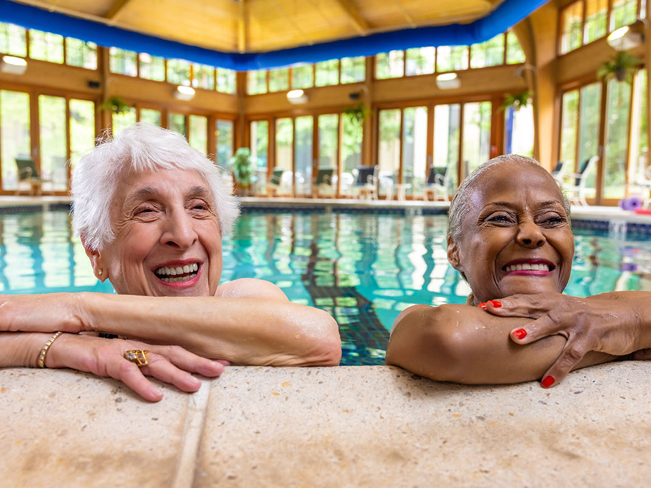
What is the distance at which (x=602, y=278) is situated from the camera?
13.6 ft

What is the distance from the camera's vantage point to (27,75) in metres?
14.5

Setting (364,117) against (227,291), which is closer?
(227,291)

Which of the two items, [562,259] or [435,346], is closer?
[435,346]

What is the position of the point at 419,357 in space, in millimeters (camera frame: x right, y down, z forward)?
(203, 244, 1152)

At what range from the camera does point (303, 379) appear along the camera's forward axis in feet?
3.97

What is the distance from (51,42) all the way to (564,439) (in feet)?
56.5

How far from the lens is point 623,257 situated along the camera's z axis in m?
5.30

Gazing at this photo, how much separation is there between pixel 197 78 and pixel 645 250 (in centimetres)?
1558

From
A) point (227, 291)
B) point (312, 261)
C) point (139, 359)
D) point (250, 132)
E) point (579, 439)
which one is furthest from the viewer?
point (250, 132)

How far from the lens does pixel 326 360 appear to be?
1.37 metres

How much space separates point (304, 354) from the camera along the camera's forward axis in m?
1.32

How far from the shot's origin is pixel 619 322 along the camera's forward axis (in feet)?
3.84

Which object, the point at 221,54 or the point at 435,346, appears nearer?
the point at 435,346

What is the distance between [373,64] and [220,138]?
5.91 metres

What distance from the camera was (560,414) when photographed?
1.03 m

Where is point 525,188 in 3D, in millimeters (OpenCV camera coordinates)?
(520, -144, 1390)

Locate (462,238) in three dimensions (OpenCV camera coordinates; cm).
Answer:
(39, -2, 153)

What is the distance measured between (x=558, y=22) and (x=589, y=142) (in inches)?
125

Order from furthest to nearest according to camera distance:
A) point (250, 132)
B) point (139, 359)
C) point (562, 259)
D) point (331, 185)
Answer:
point (250, 132) → point (331, 185) → point (562, 259) → point (139, 359)

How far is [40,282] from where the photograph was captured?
3.86 metres

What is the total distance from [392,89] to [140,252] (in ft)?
52.2

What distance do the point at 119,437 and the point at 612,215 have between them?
8.76 metres
